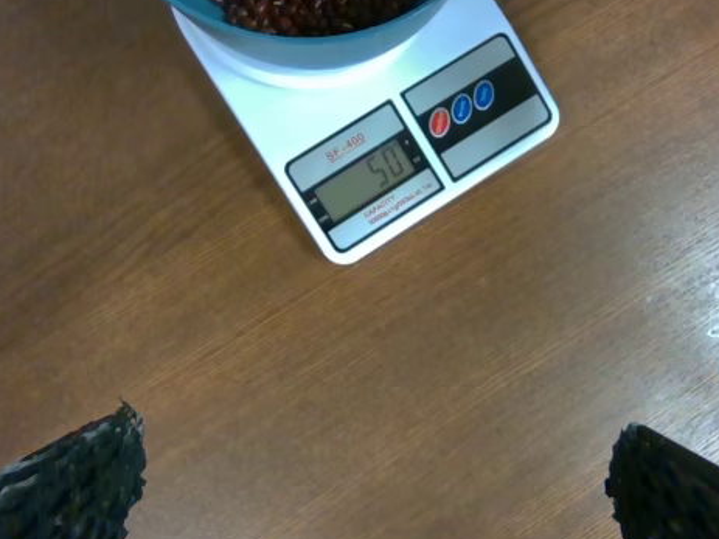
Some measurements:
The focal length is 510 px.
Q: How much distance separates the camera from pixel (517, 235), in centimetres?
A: 28.6
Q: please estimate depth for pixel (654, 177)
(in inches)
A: 11.3
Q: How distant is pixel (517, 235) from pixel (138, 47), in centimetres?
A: 24.2
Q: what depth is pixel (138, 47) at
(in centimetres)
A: 29.3
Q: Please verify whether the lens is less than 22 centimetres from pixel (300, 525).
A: no
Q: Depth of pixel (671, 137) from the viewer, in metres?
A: 0.289
